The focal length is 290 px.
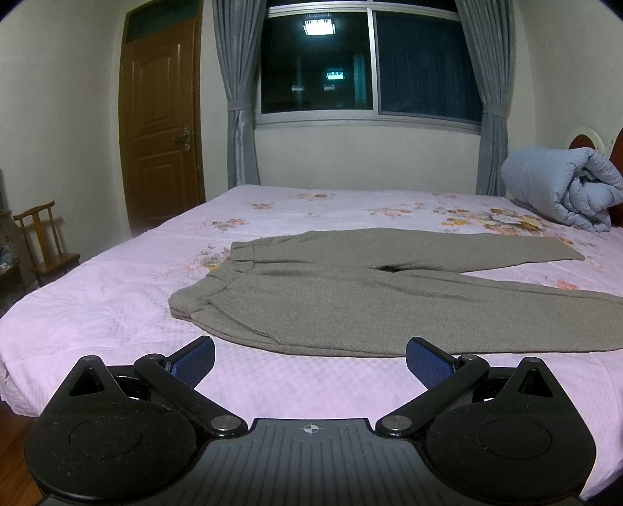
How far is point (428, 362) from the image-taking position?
0.363 feet

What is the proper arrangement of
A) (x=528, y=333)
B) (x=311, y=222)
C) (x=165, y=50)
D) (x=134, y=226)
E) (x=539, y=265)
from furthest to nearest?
(x=134, y=226)
(x=165, y=50)
(x=311, y=222)
(x=539, y=265)
(x=528, y=333)

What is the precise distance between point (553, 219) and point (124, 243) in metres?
1.493

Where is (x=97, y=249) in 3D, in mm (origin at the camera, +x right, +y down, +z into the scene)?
(-1704, -170, 1885)

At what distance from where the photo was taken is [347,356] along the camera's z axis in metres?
0.253

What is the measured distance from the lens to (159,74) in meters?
1.688

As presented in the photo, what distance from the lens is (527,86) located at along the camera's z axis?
137.1cm

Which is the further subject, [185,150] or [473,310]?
[185,150]

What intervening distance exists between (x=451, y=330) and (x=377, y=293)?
111mm

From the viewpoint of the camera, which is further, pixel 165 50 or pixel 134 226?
pixel 134 226

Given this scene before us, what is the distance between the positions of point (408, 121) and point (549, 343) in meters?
1.856

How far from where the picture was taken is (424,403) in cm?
7.0

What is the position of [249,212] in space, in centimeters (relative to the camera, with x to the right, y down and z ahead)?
(-20.3, -19.0, 93.2)

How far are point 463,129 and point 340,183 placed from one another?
966mm

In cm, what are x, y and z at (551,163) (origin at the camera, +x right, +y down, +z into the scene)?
(95.1, -42.6, 80.4)

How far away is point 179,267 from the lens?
513mm

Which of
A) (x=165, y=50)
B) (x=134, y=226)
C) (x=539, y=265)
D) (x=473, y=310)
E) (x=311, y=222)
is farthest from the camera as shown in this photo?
(x=134, y=226)

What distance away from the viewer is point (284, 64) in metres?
1.696

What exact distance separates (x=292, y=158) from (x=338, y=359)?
1830 mm

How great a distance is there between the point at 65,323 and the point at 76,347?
0.294 ft

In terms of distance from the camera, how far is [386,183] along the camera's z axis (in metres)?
1.841

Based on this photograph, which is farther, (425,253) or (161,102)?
(161,102)

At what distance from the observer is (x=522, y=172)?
1043 millimetres
